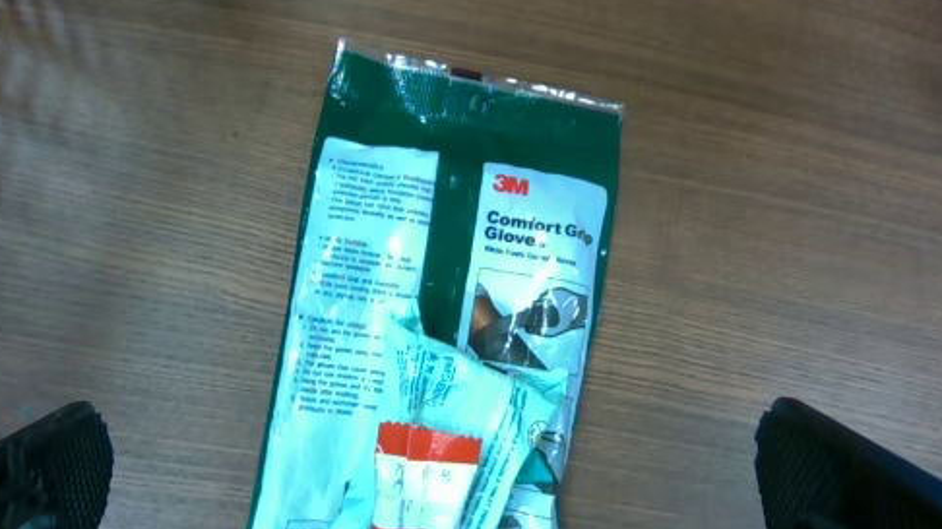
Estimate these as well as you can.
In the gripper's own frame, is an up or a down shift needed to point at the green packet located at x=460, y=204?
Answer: down
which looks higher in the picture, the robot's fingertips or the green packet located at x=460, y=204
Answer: The green packet located at x=460, y=204.
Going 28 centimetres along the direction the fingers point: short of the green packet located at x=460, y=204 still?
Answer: No.
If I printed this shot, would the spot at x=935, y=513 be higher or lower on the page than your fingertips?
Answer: Lower.
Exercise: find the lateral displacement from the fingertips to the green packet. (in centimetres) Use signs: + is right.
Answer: +0.7
